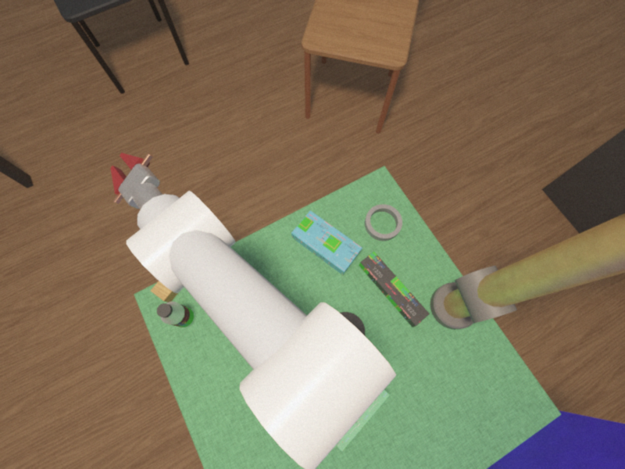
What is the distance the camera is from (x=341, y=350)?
298 mm

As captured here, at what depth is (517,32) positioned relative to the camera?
2116 mm

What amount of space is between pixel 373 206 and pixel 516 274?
0.471m

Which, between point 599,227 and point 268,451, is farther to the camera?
point 268,451

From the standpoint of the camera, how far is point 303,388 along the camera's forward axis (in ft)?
0.946

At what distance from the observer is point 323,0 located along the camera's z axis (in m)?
1.555

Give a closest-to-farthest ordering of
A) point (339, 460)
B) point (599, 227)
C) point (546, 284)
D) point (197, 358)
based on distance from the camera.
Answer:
point (599, 227)
point (546, 284)
point (339, 460)
point (197, 358)

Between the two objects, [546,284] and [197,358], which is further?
[197,358]

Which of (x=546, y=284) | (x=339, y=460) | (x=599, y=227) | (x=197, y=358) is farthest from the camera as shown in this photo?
(x=197, y=358)

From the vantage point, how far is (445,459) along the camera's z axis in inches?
32.21

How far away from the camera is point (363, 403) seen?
0.995 ft

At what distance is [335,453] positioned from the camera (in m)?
0.820

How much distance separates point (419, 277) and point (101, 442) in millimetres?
1376

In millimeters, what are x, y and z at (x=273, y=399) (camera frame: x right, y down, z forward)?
(-31, 133, 288)

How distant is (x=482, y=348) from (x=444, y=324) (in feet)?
0.382

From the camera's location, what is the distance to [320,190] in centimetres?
176.3

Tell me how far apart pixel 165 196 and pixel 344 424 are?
39.0cm

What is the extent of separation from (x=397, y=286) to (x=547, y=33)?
2133 millimetres

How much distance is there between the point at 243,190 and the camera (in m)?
1.759

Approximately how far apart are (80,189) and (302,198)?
1.083 metres

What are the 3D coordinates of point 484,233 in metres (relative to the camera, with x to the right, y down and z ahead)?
(0.814, -0.006, 1.698)

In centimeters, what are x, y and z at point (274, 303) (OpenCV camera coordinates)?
(-3.8, 7.0, 36.3)
